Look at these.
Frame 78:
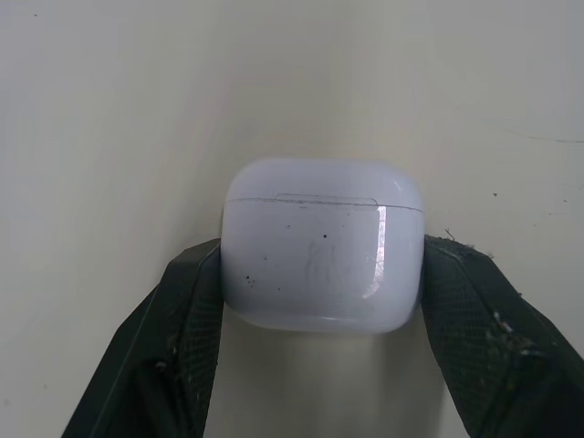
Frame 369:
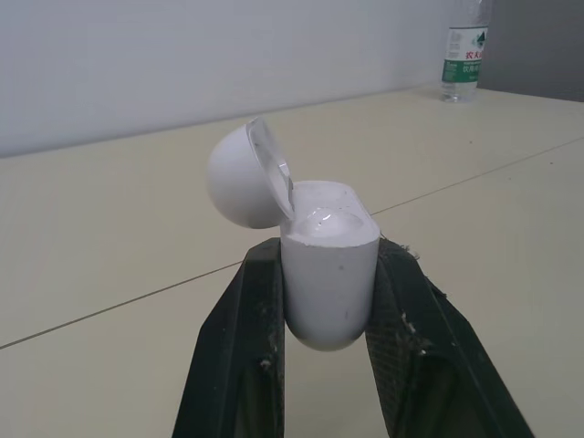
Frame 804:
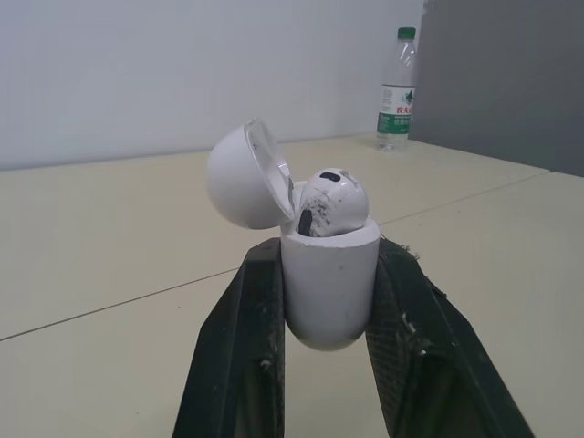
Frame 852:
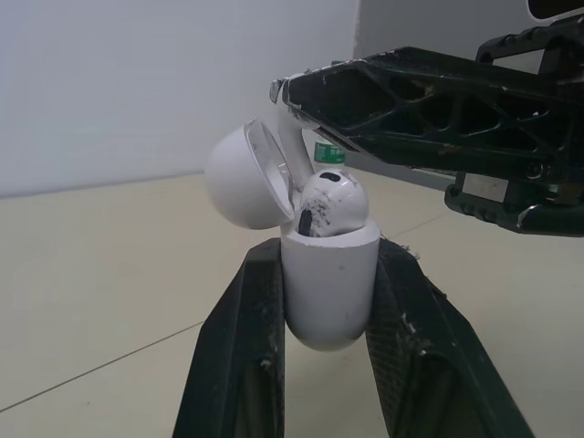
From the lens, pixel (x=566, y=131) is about 8.4 cm away.
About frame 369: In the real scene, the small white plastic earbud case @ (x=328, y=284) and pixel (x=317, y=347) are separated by 1.7 cm, point to point.
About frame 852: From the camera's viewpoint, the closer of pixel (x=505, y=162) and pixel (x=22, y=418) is pixel (x=505, y=162).
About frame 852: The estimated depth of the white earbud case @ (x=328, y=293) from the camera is 7.1 cm.
